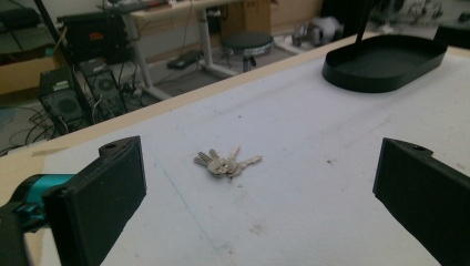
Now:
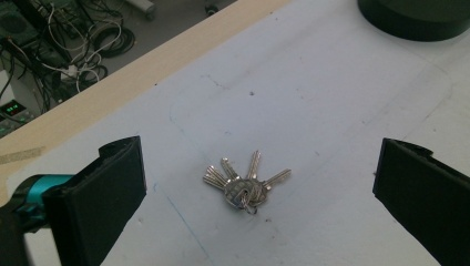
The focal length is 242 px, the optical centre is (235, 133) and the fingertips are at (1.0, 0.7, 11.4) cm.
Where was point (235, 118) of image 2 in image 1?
[225, 128]
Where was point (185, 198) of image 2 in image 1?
[177, 171]
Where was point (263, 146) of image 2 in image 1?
[243, 144]
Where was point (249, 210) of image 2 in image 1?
[225, 179]
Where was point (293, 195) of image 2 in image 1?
[262, 172]
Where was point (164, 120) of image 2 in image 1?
[172, 128]
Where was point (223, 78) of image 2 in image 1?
[220, 108]
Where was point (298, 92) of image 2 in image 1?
[274, 116]
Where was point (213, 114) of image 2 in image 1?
[209, 126]
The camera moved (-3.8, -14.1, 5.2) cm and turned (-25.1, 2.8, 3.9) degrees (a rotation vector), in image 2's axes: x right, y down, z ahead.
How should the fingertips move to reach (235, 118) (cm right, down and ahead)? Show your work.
In image 1: (225, 128)
Lens distortion: small
Corrected for the turn = (225, 128) rotated by (25.1, -2.8, -3.9) degrees = (207, 15)
Parallax in y = 15 - 118 = -103 px
Pixels from centre = 15 - 133 = -118 px
Depth = (focal length × move down - pixels from centre × move ahead) / parallax = (242 × (-14.1) - (-118) × 5.2) / (-103) = (-3412.2 - (-613.6)) / (-103) = -2798.6 / (-103) = 27.2 cm
Right of the camera = (x - centre x) × depth / focal length = (235 - 235) × 27.2 / 242 = 0.0 cm
Down from the camera = (y - centre y) × depth / focal length = (118 - 133) × 27.2 / 242 = -1.7 cm
Offset = (right, down, depth) - fingertips = (0.0, -1.7, 27.2) - (1.0, 0.7, 11.4) = (-1.0, -2.4, 15.8) cm
Is that point where the fingertips would close? no
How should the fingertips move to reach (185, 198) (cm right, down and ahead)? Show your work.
In image 1: (177, 171)
Lens distortion: small
Corrected for the turn = (177, 171) rotated by (25.1, -2.8, -3.9) degrees = (162, 67)
Parallax in y = 67 - 198 = -131 px
Pixels from centre = 67 - 133 = -66 px
Depth = (focal length × move down - pixels from centre × move ahead) / parallax = (242 × (-14.1) - (-66) × 5.2) / (-131) = (-3412.2 - (-343.2)) / (-131) = -3069 / (-131) = 23.4 cm
Right of the camera = (x - centre x) × depth / focal length = (185 - 235) × 23.4 / 242 = -4.8 cm
Down from the camera = (y - centre y) × depth / focal length = (198 - 133) × 23.4 / 242 = 6.3 cm
Offset = (right, down, depth) - fingertips = (-4.8, 6.3, 23.4) - (1.0, 0.7, 11.4) = (-5.8, 5.6, 12.0) cm
Is that point where the fingertips would close? no
